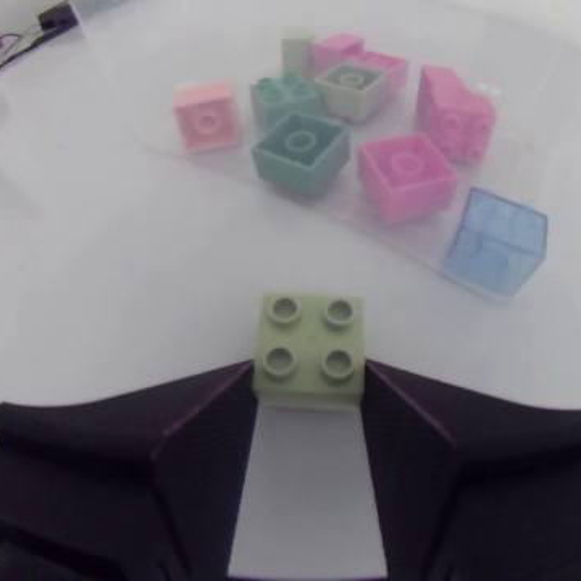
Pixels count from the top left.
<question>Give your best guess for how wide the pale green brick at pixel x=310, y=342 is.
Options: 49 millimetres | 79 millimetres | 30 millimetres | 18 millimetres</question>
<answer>30 millimetres</answer>
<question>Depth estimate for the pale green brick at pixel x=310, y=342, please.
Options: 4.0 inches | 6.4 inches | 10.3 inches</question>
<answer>4.0 inches</answer>
